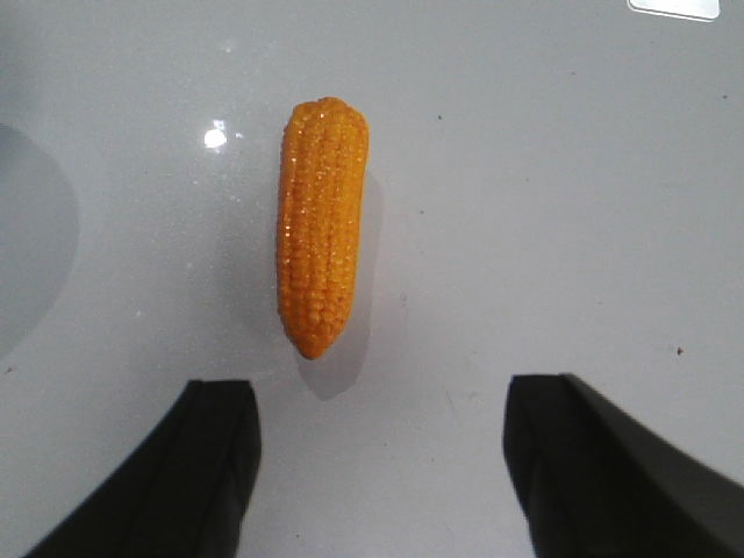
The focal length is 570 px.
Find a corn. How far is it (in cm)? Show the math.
Position in the image: (327, 134)
Edges: (304, 355), (330, 97)
Apparent size = sqrt((330 - 304)^2 + (355 - 97)^2) = 259 px
Physical size: about 13.5 cm
Depth = focal length * physical size / apparent size = 570 * 13.5 / 259 = 29.7 cm
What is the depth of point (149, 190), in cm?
32.2
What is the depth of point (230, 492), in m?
0.09
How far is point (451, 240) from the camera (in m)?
0.33
